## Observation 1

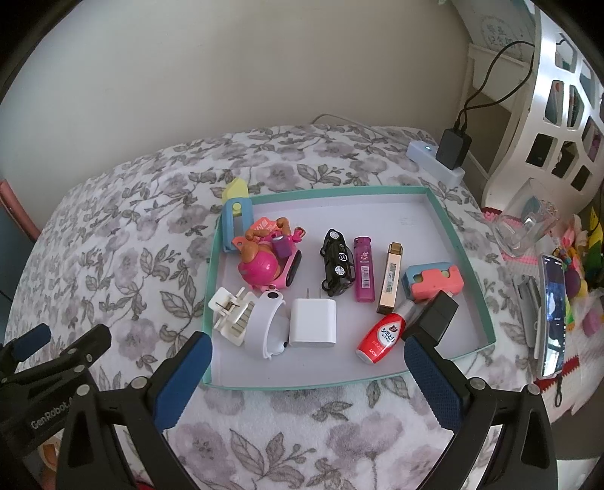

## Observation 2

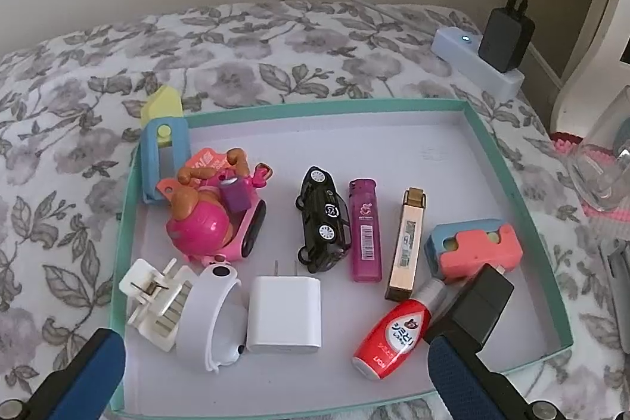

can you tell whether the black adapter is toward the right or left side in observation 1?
Right
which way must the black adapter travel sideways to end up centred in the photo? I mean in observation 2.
Left
